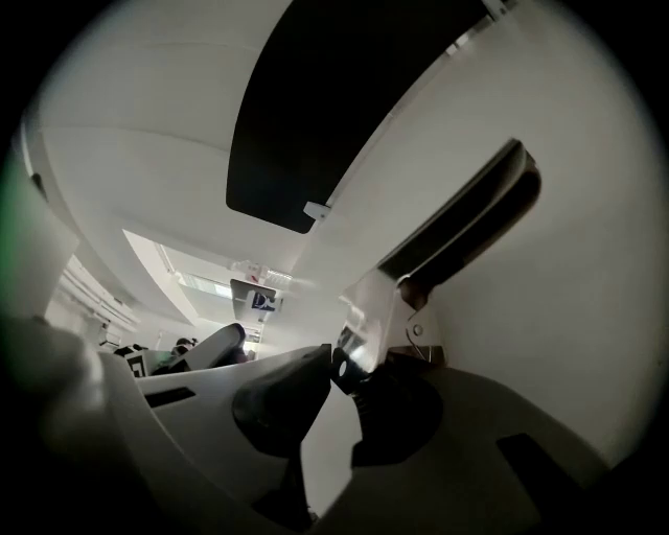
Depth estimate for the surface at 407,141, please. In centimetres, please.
The camera is 18.0 centimetres from the surface at 407,141.
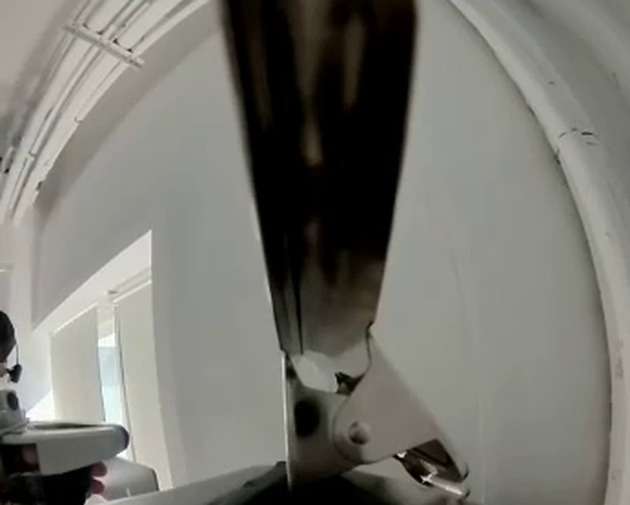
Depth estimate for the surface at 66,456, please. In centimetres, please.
The camera is 13.0 centimetres from the surface at 66,456.
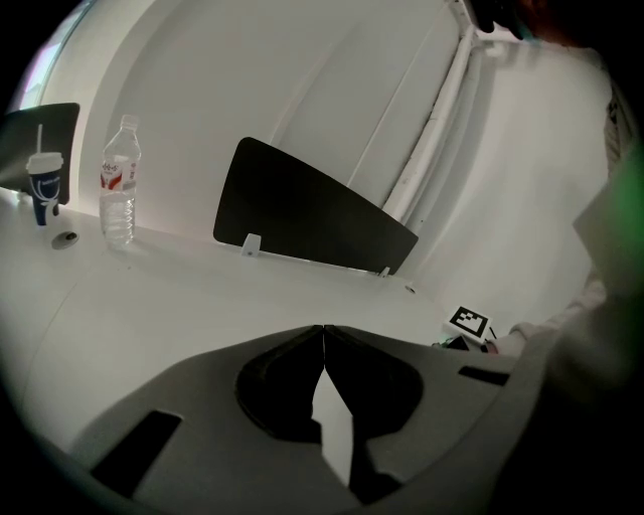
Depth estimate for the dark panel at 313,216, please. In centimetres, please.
The camera is 40.6 centimetres from the dark panel at 313,216.
